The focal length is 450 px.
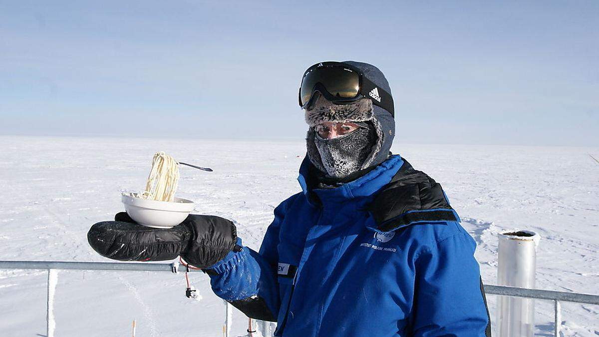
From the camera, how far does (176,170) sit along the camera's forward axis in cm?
170

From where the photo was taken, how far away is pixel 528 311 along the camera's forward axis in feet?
7.77

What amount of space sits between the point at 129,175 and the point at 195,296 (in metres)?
16.7

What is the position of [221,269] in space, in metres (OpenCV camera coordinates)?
(-0.29, 0.37, 1.67)

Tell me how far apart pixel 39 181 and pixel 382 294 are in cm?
1667

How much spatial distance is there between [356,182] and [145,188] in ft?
2.47

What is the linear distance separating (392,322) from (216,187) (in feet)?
46.0

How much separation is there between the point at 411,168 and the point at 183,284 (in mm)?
4970

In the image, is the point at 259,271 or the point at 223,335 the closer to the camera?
the point at 259,271

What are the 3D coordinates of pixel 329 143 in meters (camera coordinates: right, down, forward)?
(0.11, -0.09, 1.64)

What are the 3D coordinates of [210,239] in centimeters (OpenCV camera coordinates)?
(-31, 25, 159)

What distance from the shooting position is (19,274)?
20.2 feet

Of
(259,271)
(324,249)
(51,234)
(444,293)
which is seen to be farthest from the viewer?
(51,234)

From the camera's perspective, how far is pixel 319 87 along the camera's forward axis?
5.65 ft

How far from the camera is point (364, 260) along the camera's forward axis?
1379mm

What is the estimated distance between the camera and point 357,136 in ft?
5.39

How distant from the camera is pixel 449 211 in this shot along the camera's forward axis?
1.33 m

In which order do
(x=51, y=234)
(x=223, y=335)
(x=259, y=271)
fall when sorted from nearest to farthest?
1. (x=259, y=271)
2. (x=223, y=335)
3. (x=51, y=234)

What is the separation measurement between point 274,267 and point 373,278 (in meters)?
0.63

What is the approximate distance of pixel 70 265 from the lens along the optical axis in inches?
104

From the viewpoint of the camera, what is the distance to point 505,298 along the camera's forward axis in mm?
2441

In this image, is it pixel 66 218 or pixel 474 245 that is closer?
pixel 474 245

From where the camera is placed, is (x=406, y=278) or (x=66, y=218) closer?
(x=406, y=278)
